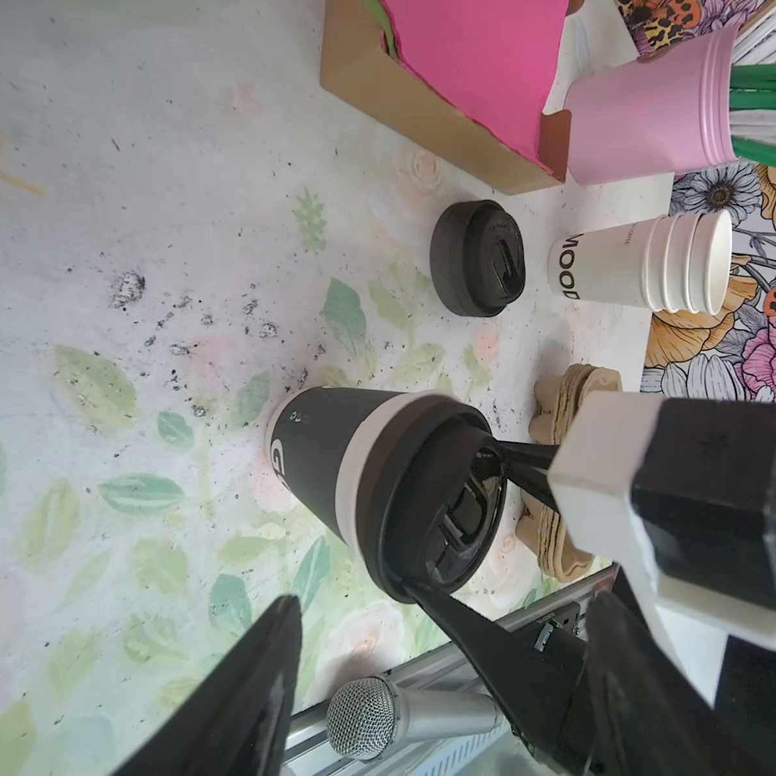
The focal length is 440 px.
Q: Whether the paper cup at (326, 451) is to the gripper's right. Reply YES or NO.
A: NO
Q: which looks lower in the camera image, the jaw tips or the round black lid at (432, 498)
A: the jaw tips
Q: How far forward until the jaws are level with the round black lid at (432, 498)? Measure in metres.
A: around 0.074 m
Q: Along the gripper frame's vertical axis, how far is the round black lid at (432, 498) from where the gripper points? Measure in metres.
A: down: 0.033 m
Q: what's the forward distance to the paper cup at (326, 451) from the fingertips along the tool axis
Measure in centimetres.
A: around 10.9 cm
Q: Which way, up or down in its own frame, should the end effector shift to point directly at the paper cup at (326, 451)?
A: down
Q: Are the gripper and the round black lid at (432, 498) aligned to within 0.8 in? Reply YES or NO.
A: NO
